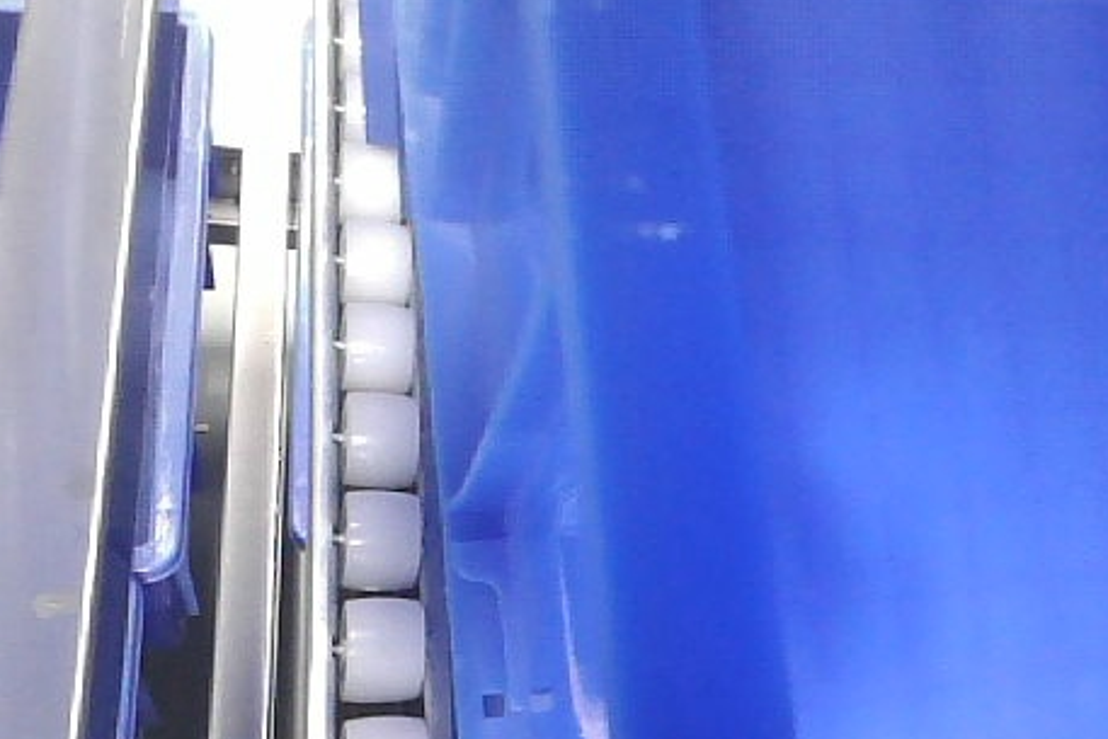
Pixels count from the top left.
Operator: how wide is the rollers, more than 4.2 centimeters? Answer yes or no.
Robot: no
Operator: Depth reading at the rollers (cm)? Digits only.
Robot: 34.6
